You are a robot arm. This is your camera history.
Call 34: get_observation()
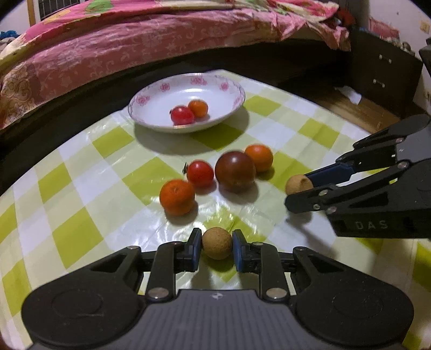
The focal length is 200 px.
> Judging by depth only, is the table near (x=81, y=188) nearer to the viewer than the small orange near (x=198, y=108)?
yes
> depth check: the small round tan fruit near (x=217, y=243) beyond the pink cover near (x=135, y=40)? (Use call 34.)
no
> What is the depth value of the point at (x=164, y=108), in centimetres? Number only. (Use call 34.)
31.3
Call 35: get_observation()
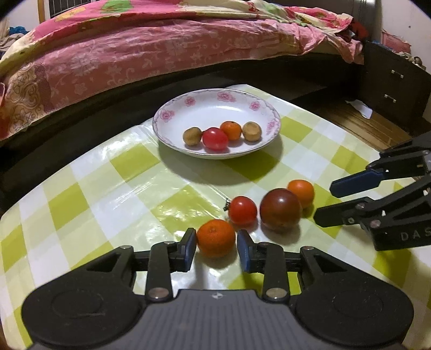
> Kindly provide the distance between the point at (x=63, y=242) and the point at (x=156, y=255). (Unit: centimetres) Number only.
16.9
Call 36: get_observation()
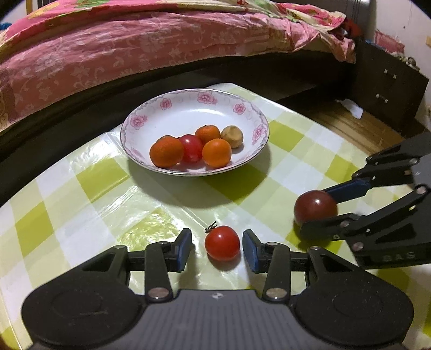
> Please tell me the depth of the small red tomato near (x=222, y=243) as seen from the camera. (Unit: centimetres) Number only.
15.3
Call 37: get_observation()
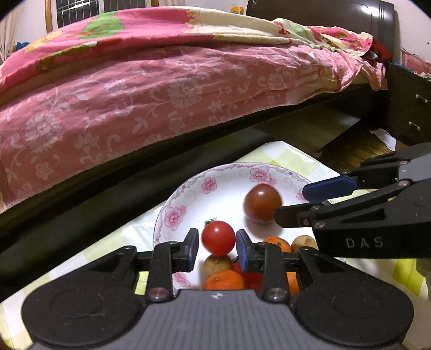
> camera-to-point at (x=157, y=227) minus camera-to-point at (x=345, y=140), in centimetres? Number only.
-70.9
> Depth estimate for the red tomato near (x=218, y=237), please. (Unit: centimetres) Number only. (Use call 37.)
14.4
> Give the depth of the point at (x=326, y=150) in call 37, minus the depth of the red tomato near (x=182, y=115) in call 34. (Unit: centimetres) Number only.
55.2
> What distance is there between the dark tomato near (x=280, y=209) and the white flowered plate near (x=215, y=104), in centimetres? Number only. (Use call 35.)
24.0
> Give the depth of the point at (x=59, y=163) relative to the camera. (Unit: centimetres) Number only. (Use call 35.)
25.0
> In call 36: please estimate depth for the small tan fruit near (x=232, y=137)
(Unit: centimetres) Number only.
22.7
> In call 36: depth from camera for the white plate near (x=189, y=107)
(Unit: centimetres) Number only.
29.3
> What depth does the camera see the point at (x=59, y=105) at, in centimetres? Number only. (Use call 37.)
14.3
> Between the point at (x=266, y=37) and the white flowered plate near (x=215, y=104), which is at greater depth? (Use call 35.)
point at (x=266, y=37)
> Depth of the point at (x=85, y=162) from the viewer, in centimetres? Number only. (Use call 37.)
17.5
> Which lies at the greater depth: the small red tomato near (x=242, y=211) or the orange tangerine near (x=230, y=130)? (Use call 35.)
orange tangerine
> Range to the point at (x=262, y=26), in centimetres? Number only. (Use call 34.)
43.4
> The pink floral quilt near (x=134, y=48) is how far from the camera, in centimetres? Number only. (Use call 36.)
23.3
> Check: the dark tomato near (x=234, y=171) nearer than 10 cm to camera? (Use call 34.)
no
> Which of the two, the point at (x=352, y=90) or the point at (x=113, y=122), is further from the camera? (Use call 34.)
point at (x=352, y=90)
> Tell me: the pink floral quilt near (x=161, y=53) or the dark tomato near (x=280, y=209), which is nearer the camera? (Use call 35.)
dark tomato
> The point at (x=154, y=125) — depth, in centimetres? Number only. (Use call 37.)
20.7
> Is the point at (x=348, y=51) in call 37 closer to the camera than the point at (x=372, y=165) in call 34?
no
